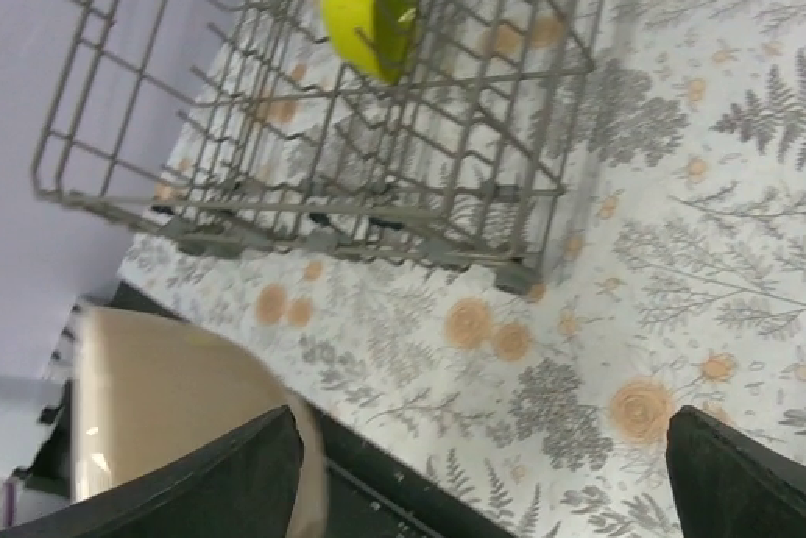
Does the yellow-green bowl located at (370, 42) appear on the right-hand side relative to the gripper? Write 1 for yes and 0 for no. 0
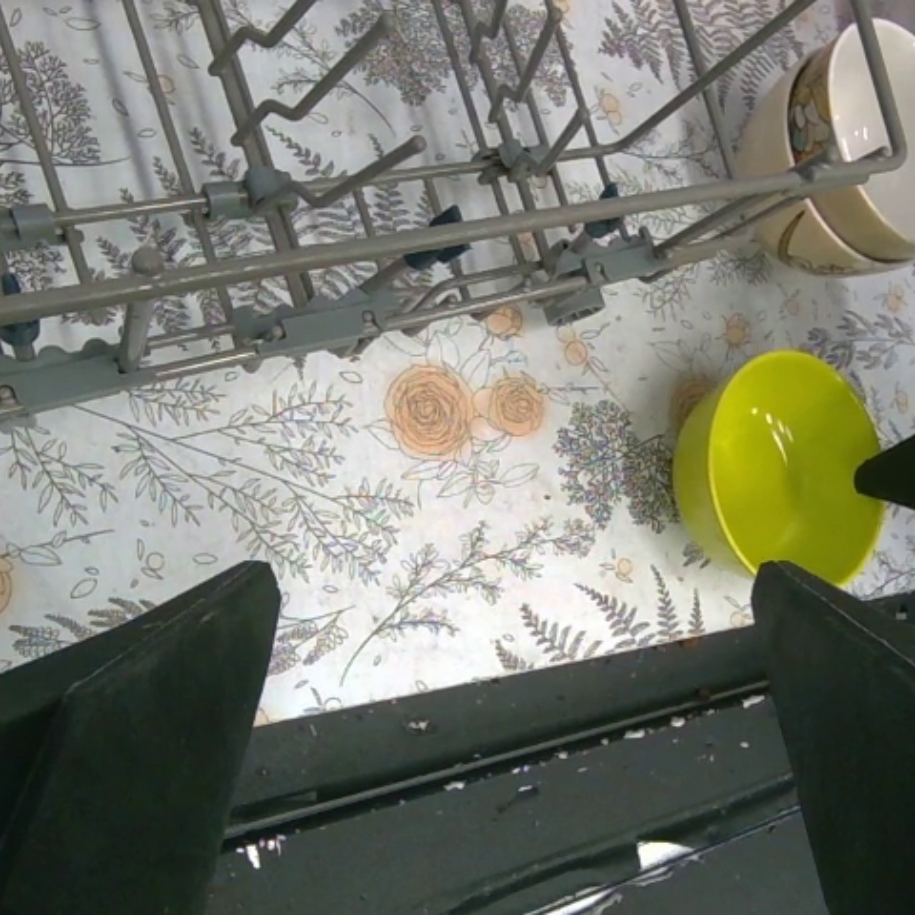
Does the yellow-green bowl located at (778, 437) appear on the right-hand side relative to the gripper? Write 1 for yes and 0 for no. 1
